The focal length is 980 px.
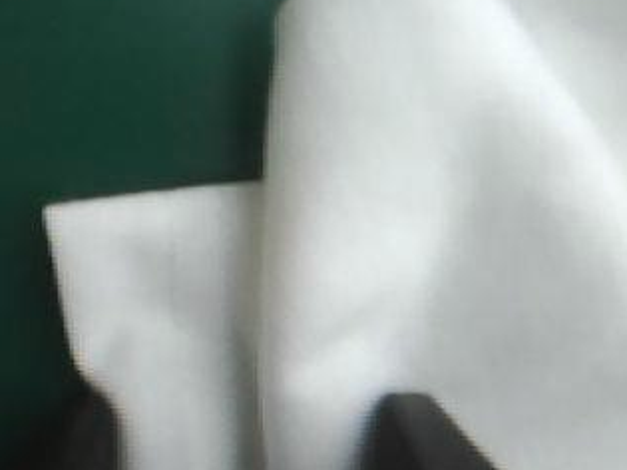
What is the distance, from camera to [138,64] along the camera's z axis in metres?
0.12

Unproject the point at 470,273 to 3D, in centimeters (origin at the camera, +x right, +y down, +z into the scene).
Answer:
(2.0, 0.5, 12.6)

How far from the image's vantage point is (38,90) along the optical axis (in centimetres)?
11.7

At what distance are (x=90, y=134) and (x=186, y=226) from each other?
1.6 centimetres

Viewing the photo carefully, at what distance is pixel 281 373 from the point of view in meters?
0.12

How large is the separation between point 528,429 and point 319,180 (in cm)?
4.3

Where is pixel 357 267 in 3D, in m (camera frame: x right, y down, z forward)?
(0.005, 0.004, 0.119)

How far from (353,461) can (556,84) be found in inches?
2.10

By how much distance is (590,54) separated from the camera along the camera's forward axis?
129mm

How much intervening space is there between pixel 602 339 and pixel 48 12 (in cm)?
8.0

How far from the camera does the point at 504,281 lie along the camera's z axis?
4.98 inches

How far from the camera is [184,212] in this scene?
0.12 m

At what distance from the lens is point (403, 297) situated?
0.12 meters

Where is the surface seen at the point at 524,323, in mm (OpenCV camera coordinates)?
(27, 11, 127)

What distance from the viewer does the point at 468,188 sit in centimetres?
12.4

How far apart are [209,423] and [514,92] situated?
55 millimetres

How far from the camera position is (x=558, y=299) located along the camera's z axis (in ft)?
0.42
